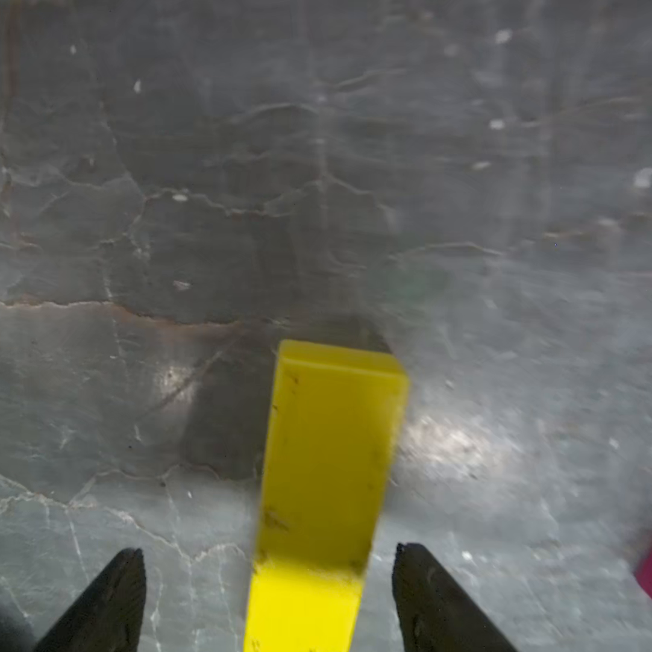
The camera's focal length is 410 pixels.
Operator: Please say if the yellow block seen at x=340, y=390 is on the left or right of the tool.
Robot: right
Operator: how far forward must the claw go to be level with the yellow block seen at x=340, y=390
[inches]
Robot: 0.4 in
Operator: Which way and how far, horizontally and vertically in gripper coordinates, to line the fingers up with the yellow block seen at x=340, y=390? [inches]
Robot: right: 0.6 in; up: 1.6 in
